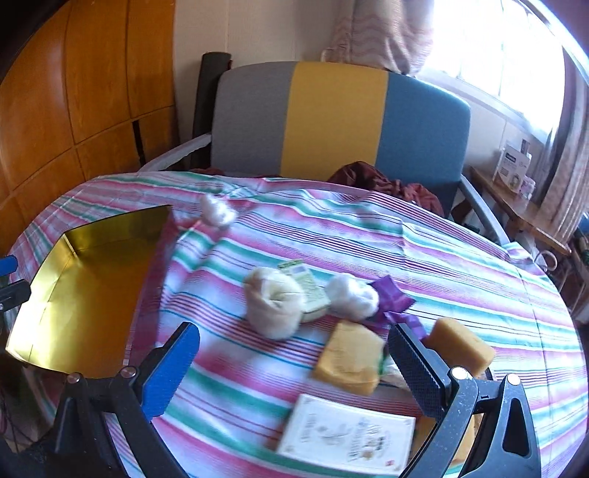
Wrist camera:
Prompt: How far off is the white box seen at (346,434) from whoever took this picture? Give it in cm. Roughly is fine.
Response: Relative to the camera, the white box seen at (346,434) sits at a depth of 12 centimetres.

Prompt: how far away is pixel (418,309) from the camera in this shot
Give it in cm. Roughly is fine.
Response: Seen from the camera, pixel (418,309) lies at a depth of 26 centimetres.

Prompt: What's the depth to the cotton ball seen at (353,296)? Give it in cm. Roughly is fine.
Response: From where the picture was taken, the cotton ball seen at (353,296) is about 23 centimetres away.

Prompt: What is the Euclidean distance between the white box seen at (346,434) and the cotton ball seen at (353,296)? Give it in cm. Roughly is fine.
Response: A straight line from the white box seen at (346,434) to the cotton ball seen at (353,296) would be 14 centimetres long.

Prompt: Pixel (221,276): less than 20 centimetres from camera? Return a boolean.
Response: False

Prompt: The striped tablecloth seen at (442,257) from the rolled sock seen at (272,302), distance? Give it in cm. Roughly is fine.
Response: The actual distance between the striped tablecloth seen at (442,257) and the rolled sock seen at (272,302) is close to 32 centimetres.

